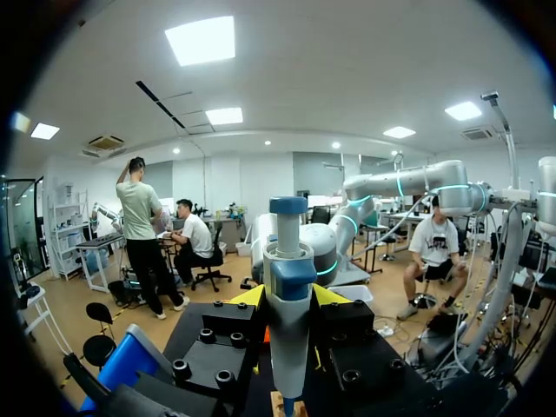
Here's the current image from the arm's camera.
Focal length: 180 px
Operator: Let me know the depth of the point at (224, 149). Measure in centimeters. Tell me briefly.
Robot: The point at (224, 149) has a depth from the camera of 453.4 cm.
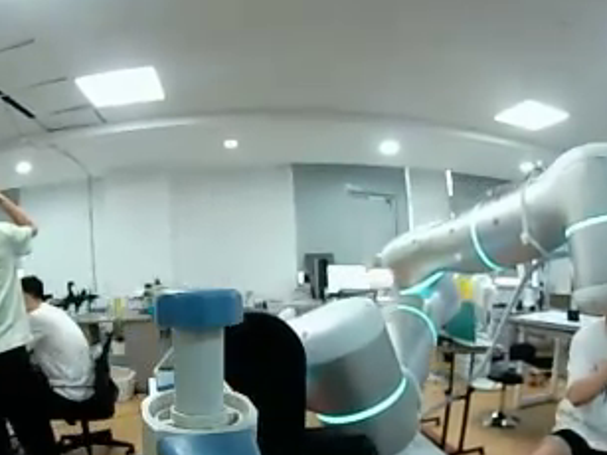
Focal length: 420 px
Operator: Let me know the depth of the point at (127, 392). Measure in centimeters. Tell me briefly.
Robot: The point at (127, 392) has a depth from the camera of 327.5 cm.
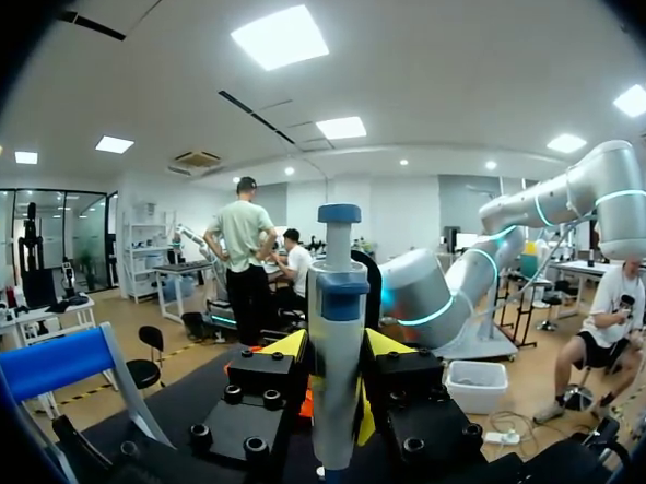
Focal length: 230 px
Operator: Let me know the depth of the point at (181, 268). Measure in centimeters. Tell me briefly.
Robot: The point at (181, 268) has a depth from the camera of 279.9 cm.
